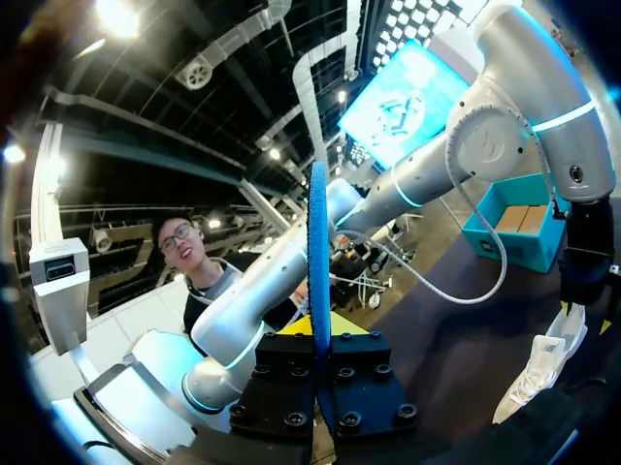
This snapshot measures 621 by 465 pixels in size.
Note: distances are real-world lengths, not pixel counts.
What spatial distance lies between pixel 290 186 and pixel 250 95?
4.215 metres

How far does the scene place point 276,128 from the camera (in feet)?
16.385

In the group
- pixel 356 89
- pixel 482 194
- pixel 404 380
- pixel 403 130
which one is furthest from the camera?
pixel 356 89

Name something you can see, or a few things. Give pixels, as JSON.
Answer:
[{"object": "insole", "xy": [319, 243]}, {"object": "shoe", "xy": [542, 372]}]

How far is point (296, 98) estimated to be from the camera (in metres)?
4.525

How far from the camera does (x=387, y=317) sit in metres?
0.878

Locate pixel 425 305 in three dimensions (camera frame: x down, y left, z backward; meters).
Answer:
(0.272, -0.408, -0.722)

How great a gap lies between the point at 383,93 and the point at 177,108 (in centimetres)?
384.4

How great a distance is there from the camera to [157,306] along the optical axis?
7.146 ft

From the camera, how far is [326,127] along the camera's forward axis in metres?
6.501

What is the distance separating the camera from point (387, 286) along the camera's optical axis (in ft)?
9.129

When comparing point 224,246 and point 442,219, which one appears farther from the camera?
point 224,246

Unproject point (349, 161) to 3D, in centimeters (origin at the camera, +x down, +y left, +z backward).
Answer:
(-266.7, -88.1, -668.9)

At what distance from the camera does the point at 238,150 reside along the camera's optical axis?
5.131m

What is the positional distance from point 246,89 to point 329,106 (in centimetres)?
316.9

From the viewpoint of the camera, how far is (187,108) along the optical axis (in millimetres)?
2791

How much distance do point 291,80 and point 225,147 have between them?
2469 mm
